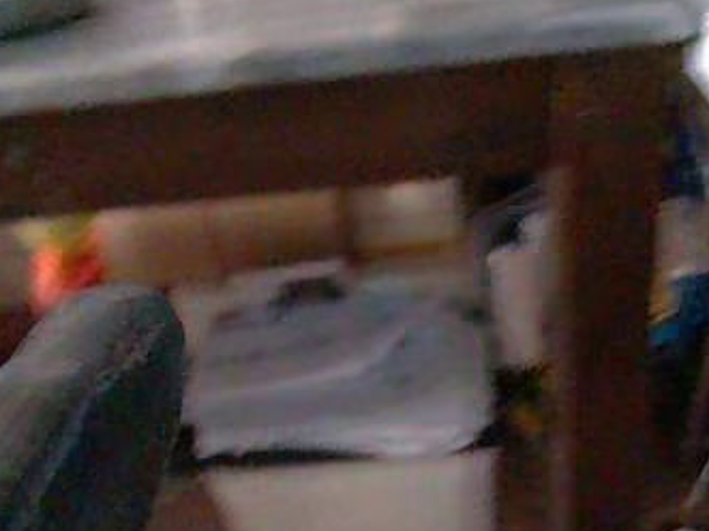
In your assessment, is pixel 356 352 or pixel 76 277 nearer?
pixel 356 352

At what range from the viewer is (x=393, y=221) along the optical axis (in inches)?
42.89

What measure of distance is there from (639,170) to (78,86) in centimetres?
31.4

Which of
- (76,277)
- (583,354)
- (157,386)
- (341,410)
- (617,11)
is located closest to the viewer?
(157,386)

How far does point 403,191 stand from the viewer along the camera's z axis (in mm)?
1068

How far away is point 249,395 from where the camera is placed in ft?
3.095

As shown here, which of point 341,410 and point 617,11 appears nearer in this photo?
point 617,11

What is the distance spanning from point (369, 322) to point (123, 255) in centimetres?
32.0

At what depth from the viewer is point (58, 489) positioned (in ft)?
0.226

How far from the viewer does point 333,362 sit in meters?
0.963

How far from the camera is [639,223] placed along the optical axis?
1.697 feet

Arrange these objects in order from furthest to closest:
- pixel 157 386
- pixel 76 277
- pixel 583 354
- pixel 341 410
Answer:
pixel 76 277
pixel 341 410
pixel 583 354
pixel 157 386

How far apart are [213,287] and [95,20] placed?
546mm

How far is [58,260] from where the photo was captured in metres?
1.153

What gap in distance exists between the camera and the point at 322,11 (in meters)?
0.515

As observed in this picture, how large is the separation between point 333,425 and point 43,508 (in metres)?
0.858

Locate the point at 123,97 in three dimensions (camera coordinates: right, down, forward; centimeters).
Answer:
(-12.1, -8.9, 47.1)

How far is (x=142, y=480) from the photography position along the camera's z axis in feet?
0.292

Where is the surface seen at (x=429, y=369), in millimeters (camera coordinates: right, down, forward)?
(83, 114, 947)

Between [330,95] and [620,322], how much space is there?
0.788 feet

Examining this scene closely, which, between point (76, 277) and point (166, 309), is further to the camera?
point (76, 277)

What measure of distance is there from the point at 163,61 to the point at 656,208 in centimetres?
29.3

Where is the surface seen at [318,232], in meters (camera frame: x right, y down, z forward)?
(-0.042, -0.039, 1.053)
